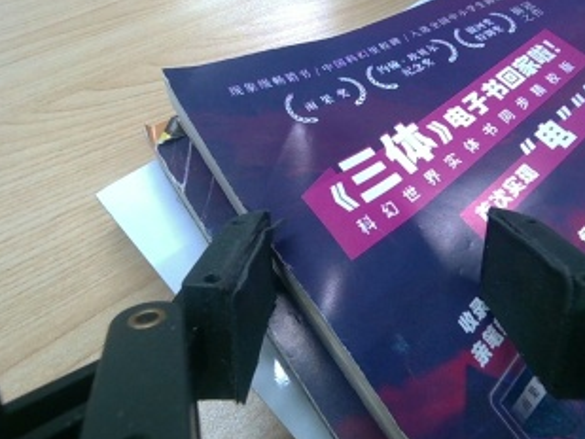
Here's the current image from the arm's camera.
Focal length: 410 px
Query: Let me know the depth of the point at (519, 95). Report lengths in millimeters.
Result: Roughly 139 mm.
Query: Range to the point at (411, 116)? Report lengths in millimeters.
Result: I'd say 131 mm.
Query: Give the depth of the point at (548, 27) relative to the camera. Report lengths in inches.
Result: Roughly 6 in from the viewpoint.
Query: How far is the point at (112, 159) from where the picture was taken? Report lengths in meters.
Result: Around 0.17 m.
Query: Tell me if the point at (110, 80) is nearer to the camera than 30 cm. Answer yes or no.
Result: yes
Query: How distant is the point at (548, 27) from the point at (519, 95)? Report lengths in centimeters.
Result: I get 5 cm.
